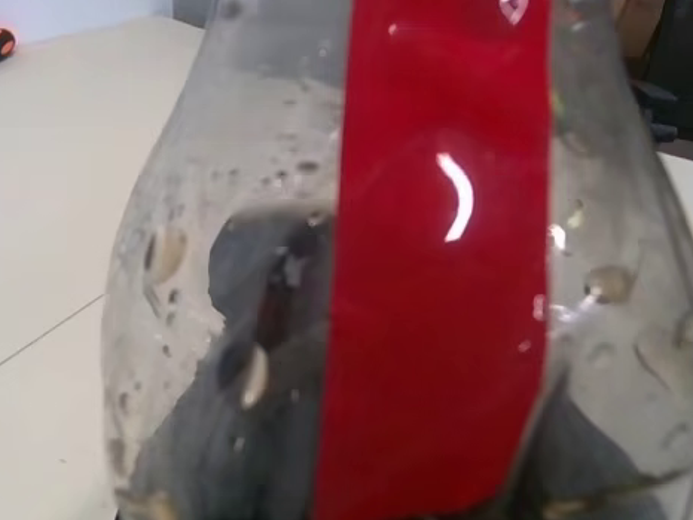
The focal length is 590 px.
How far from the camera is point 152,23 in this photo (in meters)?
0.78

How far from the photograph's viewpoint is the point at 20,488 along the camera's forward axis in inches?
8.71

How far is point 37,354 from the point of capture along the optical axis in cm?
27.8

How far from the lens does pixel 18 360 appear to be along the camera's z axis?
0.27 m

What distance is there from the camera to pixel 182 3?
0.82 meters

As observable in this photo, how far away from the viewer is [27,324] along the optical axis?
29.4 cm
